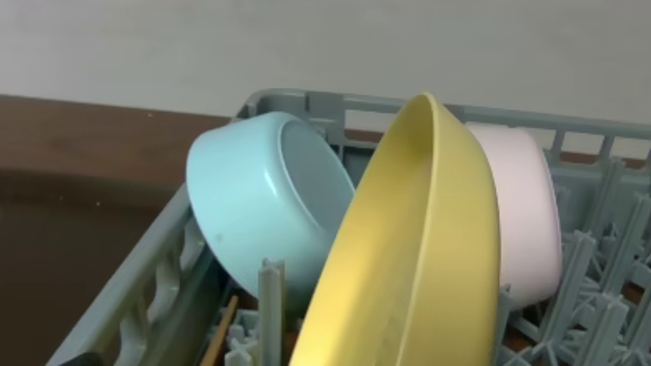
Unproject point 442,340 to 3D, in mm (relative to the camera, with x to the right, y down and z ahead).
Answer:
(20, 27, 91)

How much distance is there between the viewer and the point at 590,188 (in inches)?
16.73

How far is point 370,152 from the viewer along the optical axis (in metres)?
0.45

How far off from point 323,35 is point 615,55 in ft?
0.99

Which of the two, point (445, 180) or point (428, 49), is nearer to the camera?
point (445, 180)

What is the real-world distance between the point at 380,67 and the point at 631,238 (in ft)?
1.05

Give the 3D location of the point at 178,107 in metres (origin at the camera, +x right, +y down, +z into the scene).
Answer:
(-0.164, -0.085, 0.633)

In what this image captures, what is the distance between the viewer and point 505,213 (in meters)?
0.27

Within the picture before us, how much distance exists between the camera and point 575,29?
53.4cm

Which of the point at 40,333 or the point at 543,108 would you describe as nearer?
the point at 40,333

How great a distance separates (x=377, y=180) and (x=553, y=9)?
1.338 feet

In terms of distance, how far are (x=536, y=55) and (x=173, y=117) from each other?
0.40 meters

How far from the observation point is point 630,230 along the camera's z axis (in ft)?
1.10

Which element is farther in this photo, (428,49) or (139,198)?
(428,49)

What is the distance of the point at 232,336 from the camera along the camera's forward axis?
12.50 inches

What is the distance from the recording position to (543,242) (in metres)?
0.27

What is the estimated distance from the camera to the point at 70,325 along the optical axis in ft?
1.10

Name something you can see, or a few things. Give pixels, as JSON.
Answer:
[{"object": "plate", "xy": [397, 293]}]
